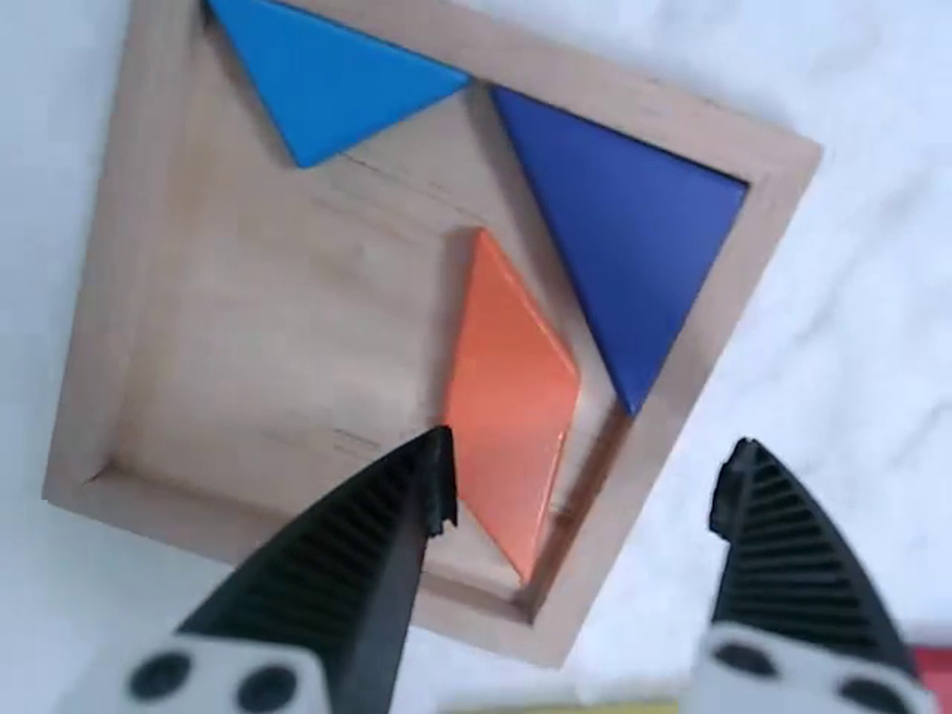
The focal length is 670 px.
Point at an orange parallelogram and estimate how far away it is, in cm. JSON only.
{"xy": [510, 394], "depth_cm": 12.7}
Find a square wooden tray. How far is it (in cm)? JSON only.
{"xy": [110, 344], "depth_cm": 13.0}
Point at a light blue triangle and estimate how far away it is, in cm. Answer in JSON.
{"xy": [322, 73], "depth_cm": 11.0}
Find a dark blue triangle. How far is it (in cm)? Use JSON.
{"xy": [632, 237], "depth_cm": 11.7}
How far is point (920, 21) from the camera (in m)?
0.11
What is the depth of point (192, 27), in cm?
11.2
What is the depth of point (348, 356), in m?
0.13
